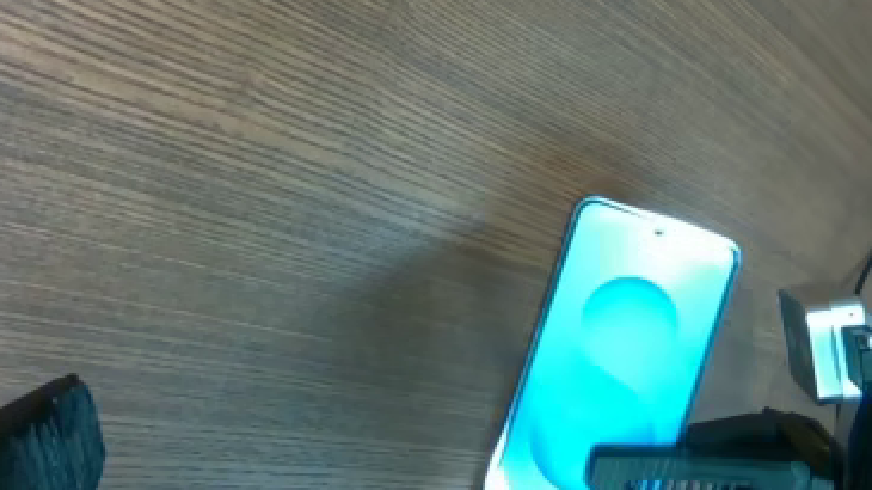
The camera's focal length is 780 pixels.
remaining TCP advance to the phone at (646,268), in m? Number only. 0.199
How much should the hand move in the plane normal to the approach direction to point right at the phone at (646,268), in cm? right by 6.7 / down by 11.6
